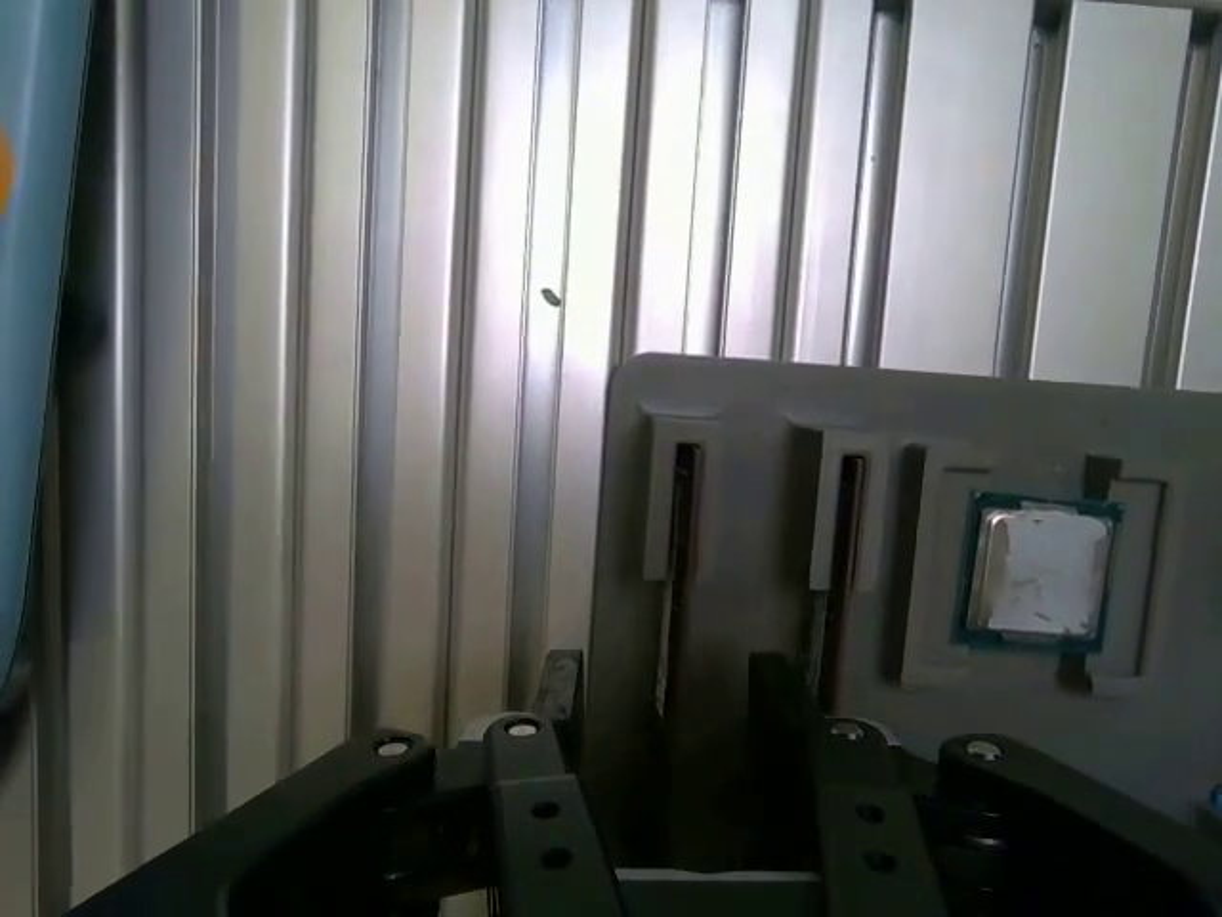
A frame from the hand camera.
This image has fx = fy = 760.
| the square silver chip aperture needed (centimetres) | 3.2 |
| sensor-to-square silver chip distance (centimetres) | 17.5 |
